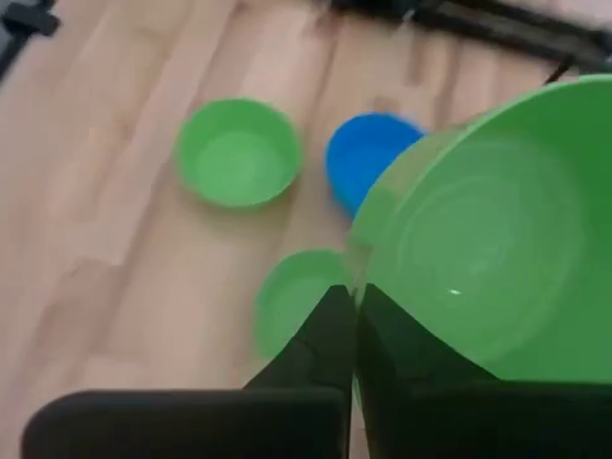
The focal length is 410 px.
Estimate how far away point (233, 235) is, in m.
0.408
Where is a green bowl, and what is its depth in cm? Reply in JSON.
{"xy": [239, 147], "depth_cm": 43.9}
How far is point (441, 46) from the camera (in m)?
0.540
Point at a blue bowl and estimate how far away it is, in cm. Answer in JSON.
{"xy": [374, 135], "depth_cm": 45.3}
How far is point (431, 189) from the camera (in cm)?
13.7
